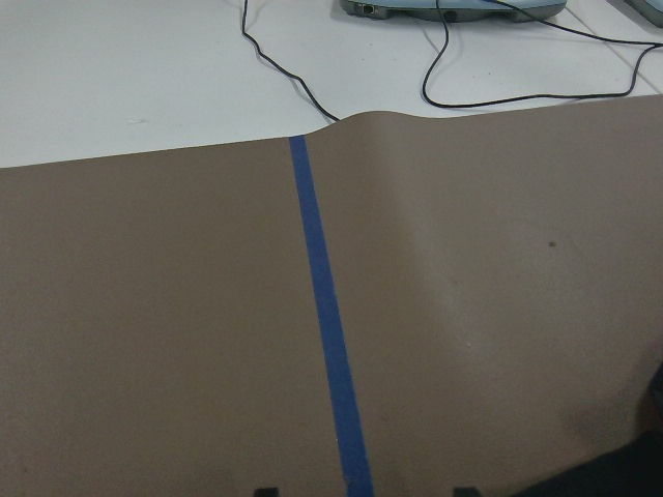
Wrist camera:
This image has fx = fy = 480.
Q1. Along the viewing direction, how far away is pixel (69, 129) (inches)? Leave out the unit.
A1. 19.8

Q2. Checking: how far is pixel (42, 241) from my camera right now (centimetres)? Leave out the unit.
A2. 26.2

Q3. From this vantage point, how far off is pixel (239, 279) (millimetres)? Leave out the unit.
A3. 241

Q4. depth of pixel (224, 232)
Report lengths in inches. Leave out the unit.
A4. 10.3

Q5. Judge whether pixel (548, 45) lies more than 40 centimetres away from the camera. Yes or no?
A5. yes

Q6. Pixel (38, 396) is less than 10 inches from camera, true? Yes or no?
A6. yes

